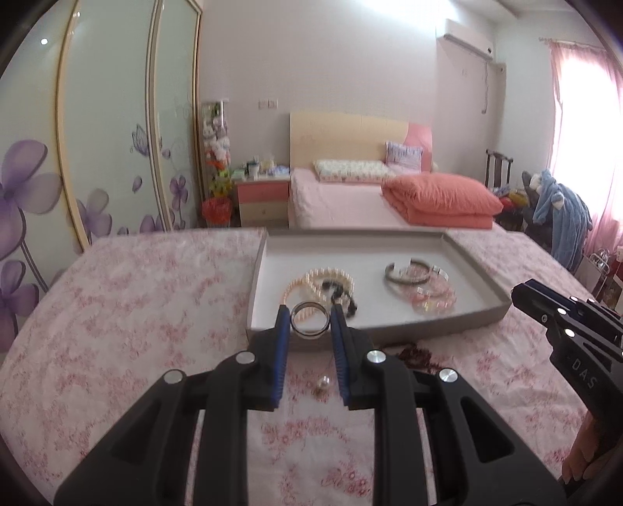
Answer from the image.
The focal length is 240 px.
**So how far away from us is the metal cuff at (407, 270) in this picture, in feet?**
1.1 feet

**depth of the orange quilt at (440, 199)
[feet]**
3.8 feet

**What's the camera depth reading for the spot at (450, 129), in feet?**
7.0 feet

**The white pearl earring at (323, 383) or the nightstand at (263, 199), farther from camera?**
the nightstand

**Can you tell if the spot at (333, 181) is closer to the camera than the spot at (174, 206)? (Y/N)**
N

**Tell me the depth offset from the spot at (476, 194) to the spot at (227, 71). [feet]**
1.5 feet

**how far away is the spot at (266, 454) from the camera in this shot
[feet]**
0.4 feet

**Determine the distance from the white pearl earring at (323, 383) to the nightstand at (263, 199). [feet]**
6.3 feet

